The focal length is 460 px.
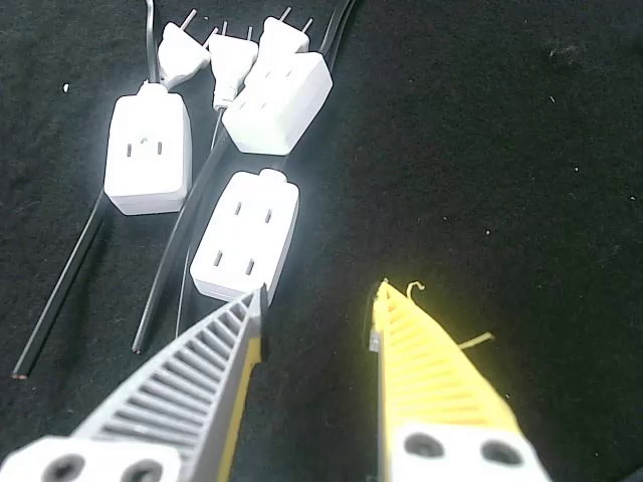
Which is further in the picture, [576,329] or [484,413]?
[576,329]

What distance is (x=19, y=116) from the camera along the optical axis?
8.33 inches

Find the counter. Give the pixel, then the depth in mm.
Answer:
(502, 151), 217 mm

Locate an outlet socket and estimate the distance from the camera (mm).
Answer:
(246, 236), 164 mm

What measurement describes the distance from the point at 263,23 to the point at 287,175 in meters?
0.100

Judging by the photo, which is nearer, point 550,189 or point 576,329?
point 576,329

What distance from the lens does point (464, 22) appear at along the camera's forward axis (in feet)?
0.847

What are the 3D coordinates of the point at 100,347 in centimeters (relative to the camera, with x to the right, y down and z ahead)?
(-7.6, 4.1, 16.6)

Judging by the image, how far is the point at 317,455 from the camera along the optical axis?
0.507 feet

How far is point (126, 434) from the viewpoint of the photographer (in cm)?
7.7

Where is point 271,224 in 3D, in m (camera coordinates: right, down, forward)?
(-0.014, -0.004, 0.166)

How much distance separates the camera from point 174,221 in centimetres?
18.9

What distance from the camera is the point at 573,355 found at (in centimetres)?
17.4

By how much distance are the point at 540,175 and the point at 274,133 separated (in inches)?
4.89

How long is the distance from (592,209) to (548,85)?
7.4 cm

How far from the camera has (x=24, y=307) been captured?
17.1 centimetres

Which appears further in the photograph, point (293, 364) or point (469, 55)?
point (469, 55)

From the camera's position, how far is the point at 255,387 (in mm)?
163

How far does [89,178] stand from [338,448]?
14.9 centimetres
